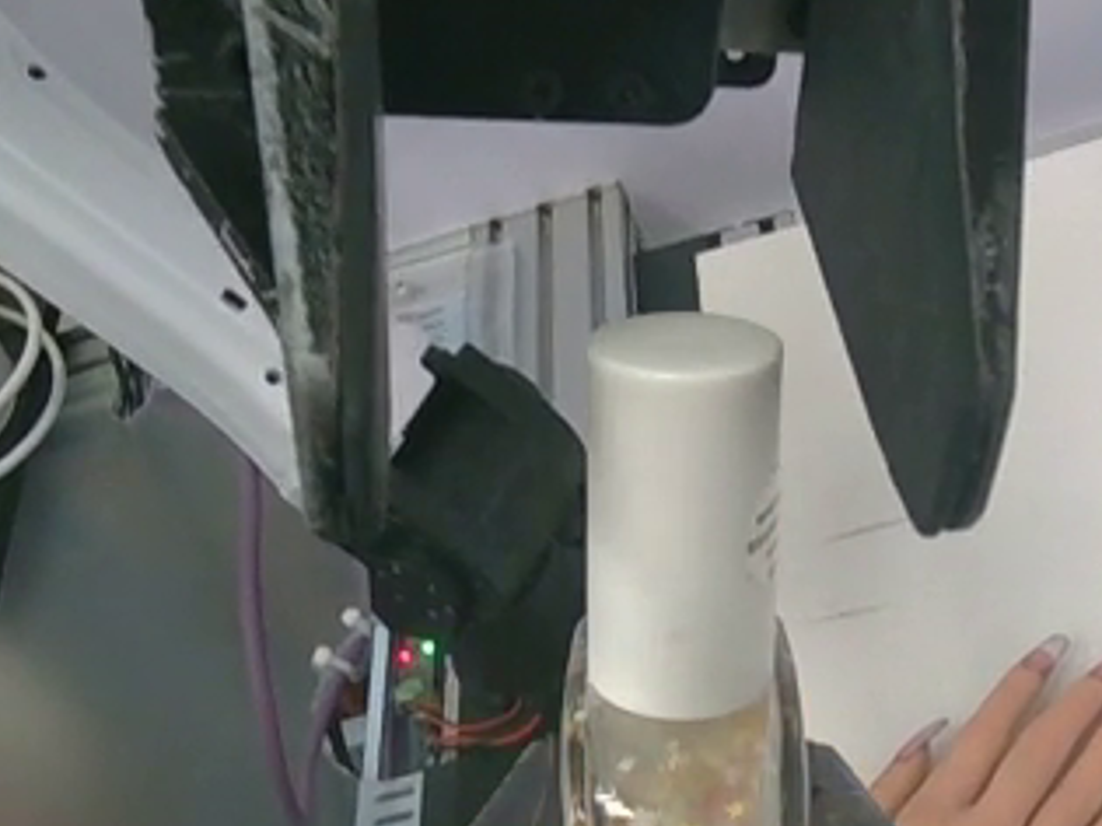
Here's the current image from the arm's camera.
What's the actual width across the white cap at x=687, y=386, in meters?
0.015 m.
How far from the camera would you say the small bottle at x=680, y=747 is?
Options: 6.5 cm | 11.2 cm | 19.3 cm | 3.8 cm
11.2 cm
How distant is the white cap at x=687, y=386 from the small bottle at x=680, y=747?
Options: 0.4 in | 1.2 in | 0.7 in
1.2 in
